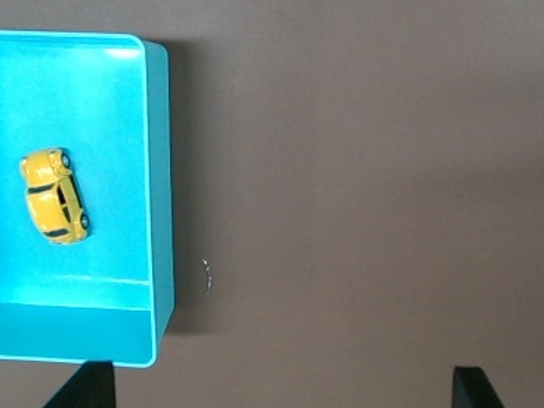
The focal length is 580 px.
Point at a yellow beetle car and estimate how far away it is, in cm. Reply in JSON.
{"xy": [55, 206], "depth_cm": 59.8}
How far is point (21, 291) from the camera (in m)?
0.661
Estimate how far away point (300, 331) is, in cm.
66.7
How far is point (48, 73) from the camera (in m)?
0.604
